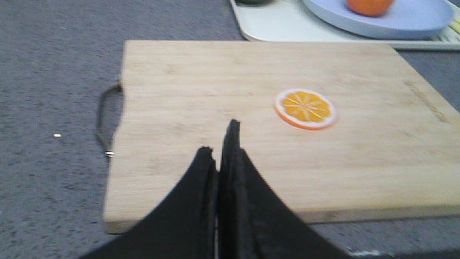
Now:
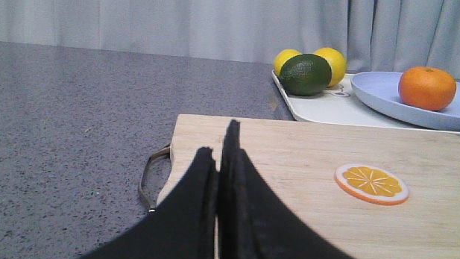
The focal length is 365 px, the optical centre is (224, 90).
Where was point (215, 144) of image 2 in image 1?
[165, 76]
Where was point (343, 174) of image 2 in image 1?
[281, 101]
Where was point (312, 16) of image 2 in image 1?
out of view
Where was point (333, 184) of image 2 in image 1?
[272, 112]
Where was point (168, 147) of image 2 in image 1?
[119, 81]
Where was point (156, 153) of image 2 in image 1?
[108, 88]
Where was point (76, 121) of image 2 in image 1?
[20, 52]
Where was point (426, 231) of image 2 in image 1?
[344, 152]
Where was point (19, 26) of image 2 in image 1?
out of view
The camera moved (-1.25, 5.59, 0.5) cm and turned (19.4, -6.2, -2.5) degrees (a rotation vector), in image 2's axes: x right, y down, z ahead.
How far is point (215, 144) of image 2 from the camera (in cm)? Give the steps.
Match in image 1: (165, 76)
Lens distortion: small
With the camera's turn undone = (165, 76) rotated by (-19.4, 6.2, 2.5) degrees = (202, 201)
Disparity in y = 201 - 144 = 57 px
Pixels from centre = 201 - 90 = 111 px
Depth = (focal length * move down - pixels from centre * move ahead) / disparity = (365 * 5.59 - 111 * 0.5) / 57 = (2040.35 - 55.5) / 57 = 1984.85 / 57 = 34.8 cm
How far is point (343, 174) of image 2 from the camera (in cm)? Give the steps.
Match in image 1: (281, 101)
Lens distortion: small
With the camera's turn undone = (281, 101) rotated by (-19.4, 6.2, 2.5) degrees = (325, 237)
Disparity in y = 237 - 174 = 63 px
Pixels from centre = 237 - 90 = 147 px
Depth = (focal length * move down - pixels from centre * move ahead) / disparity = (365 * 5.59 - 147 * 0.5) / 63 = (2040.35 - 73.5) / 63 = 1966.85 / 63 = 31.2 cm
